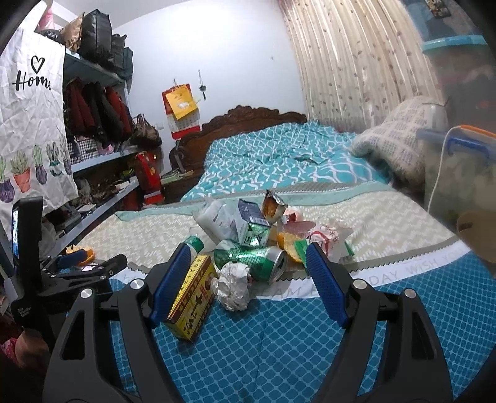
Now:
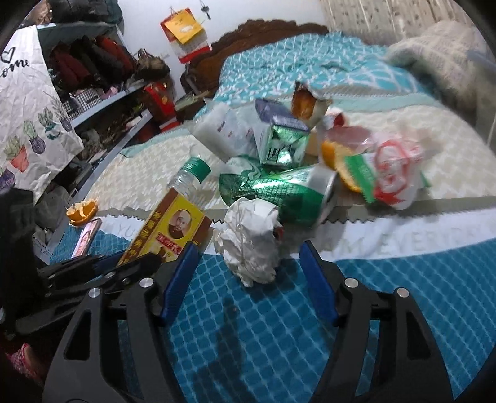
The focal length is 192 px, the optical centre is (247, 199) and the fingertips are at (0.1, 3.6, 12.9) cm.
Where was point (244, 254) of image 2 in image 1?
[231, 289]
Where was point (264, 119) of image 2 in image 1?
[244, 217]
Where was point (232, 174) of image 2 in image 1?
[224, 249]
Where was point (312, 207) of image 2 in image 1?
[267, 269]
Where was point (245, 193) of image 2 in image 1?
[232, 260]
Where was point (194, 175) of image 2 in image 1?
[194, 248]
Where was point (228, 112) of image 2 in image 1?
[220, 208]
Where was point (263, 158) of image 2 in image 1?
[242, 241]
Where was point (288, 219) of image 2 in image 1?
[254, 275]
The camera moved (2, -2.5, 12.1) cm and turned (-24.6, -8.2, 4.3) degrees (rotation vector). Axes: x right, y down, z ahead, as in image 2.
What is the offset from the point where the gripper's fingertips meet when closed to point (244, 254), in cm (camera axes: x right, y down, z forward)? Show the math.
Same point in image 1: (231, 289)
Lens distortion: too large to triangulate
Depth by eye: about 12.2 cm
Right of the camera = (x - centre x) * depth / focal length = (244 - 247) * 12.2 / 192 = -0.2 cm
Down from the camera = (y - centre y) * depth / focal length = (254 - 199) * 12.2 / 192 = 3.5 cm
From the fingertips = (right, down, depth) - fingertips = (-0.2, 3.5, 12.2) - (0.1, 3.6, 12.9) = (-0.3, -0.1, -0.7) cm
Between the fingers? yes
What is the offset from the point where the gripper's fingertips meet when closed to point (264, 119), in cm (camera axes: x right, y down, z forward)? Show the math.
Same point in image 1: (244, 217)
Lens distortion: too large to triangulate
Depth by eye: about 18.5 cm
Right of the camera: about 1.8 cm
Down from the camera: about -8.2 cm
From the fingertips = (right, down, depth) - fingertips = (1.8, -8.2, 18.5) - (0.1, 3.6, 12.9) = (1.7, -11.8, 5.6) cm
Between the fingers? no
